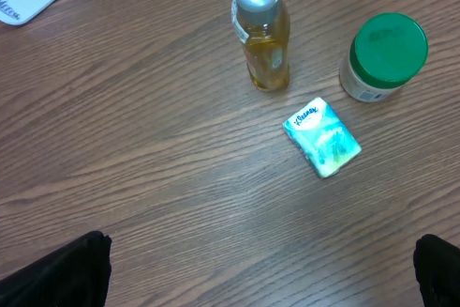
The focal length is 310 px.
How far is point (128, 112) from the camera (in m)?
0.363
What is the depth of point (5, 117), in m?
0.370
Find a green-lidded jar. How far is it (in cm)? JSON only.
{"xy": [386, 58], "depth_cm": 26.9}
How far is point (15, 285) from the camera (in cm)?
6.2
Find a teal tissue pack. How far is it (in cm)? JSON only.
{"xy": [317, 130], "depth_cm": 32.1}
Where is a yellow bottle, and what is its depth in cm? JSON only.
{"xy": [259, 10], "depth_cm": 20.3}
